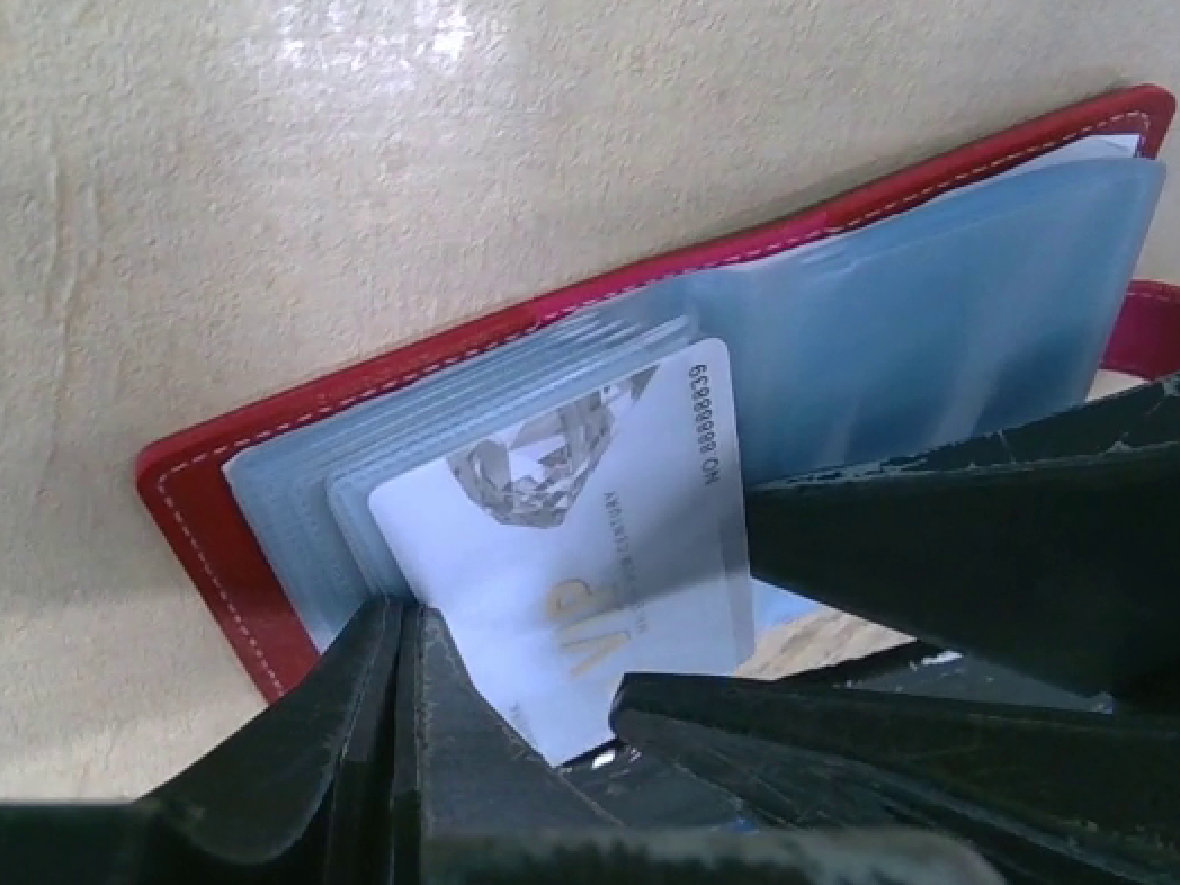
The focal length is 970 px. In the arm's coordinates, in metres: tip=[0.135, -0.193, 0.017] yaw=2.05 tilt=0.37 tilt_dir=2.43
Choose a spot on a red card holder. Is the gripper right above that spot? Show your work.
Red card holder: pixel (1178, 325)
Spot straight below the gripper: (377, 562)
Gap right in the image: about 0.146 m
Gap up in the image: about 0.023 m
Image right, in the arm's axes = (cos(yaw), sin(yaw)) = (cos(2.05), sin(2.05)) = (-0.461, 0.887)
Image up, in the arm's axes = (-sin(yaw), cos(yaw)) = (-0.887, -0.461)
Move = gap right * image right + gap up * image up = 0.146 * (-0.461, 0.887) + 0.023 * (-0.887, -0.461) = (-0.088, 0.119) m
New position = tip + move = (0.135, -0.193) + (-0.088, 0.119) = (0.047, -0.074) m
Length of the move = sqrt((-0.088)^2 + 0.119^2) = 0.148 m
Lined up (within 0.02 m)? 0.148 >= 0.02, so no
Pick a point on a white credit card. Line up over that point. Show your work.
White credit card: pixel (561, 532)
Spot straight below the gripper: (377, 562)
Gap right in the image: about 0.025 m
Gap up in the image: about 0.012 m
Image right, in the arm's axes = (cos(yaw), sin(yaw)) = (cos(2.05), sin(2.05)) = (-0.461, 0.887)
Image up, in the arm's axes = (-sin(yaw), cos(yaw)) = (-0.887, -0.461)
Move = gap right * image right + gap up * image up = 0.025 * (-0.461, 0.887) + 0.012 * (-0.887, -0.461) = (-0.022, 0.017) m
New position = tip + move = (0.135, -0.193) + (-0.022, 0.017) = (0.113, -0.176) m
Length of the move = sqrt((-0.022)^2 + 0.017^2) = 0.028 m
Lined up to begin with (within 0.02 m)? 0.028 >= 0.02, so no
